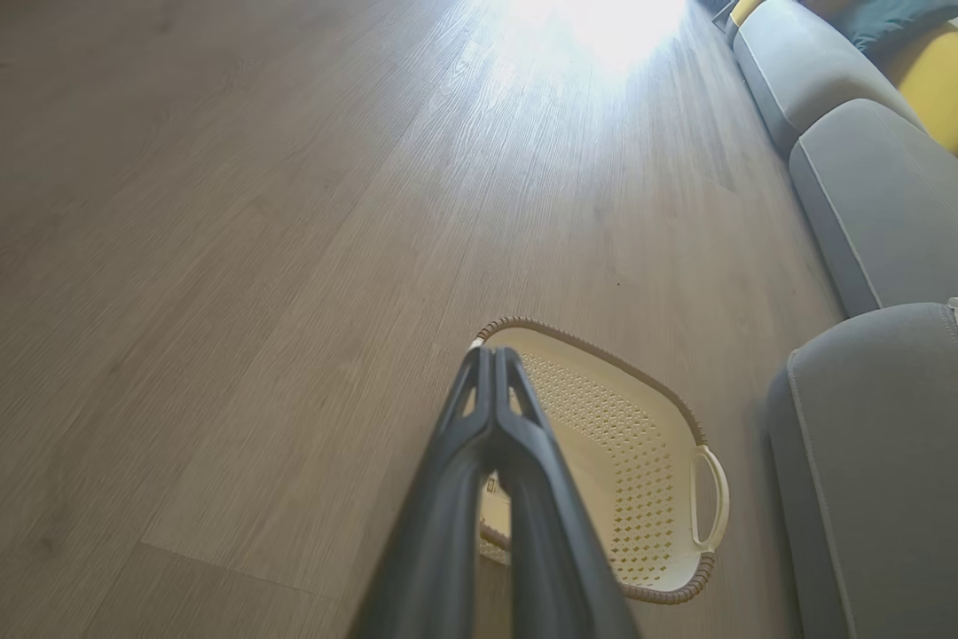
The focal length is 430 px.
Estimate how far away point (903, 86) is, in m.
1.764
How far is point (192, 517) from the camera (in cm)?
39.2
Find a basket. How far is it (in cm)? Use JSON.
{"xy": [624, 424], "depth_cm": 55.7}
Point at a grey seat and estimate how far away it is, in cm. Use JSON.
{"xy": [805, 69], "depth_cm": 159.8}
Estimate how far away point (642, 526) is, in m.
0.499
